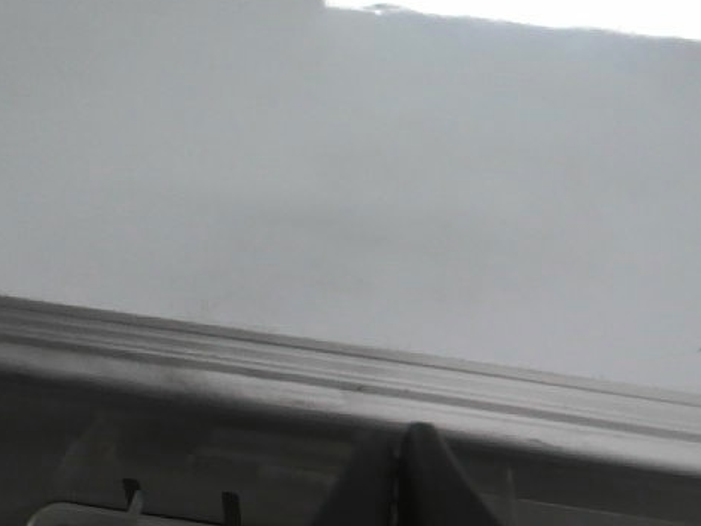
What's the range from the camera to the spot at pixel column 597, row 154?
Answer: It's roughly 7.6 in from the lens.
How far would I have to move to get from the spot at pixel column 94, row 70 to the spot at pixel column 597, row 154 in a straight line?
Answer: Best guess: 5.4 in.
Quick one: depth of the spot at pixel column 45, row 39?
Answer: Depth: 8.1 in.
How far is the spot at pixel column 94, row 70 from where the picture was taken?
Answer: Maybe 8.0 in.
